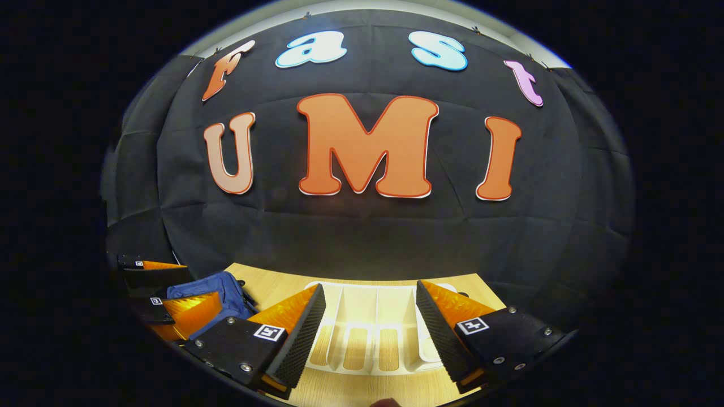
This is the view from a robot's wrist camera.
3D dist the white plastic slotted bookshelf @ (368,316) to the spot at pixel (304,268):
33.3 centimetres
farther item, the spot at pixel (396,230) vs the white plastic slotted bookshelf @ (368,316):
The spot at pixel (396,230)
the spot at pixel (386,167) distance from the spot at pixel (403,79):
28.2 centimetres
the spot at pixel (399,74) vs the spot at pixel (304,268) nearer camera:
The spot at pixel (399,74)
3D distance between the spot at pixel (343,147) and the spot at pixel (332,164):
5.5 centimetres
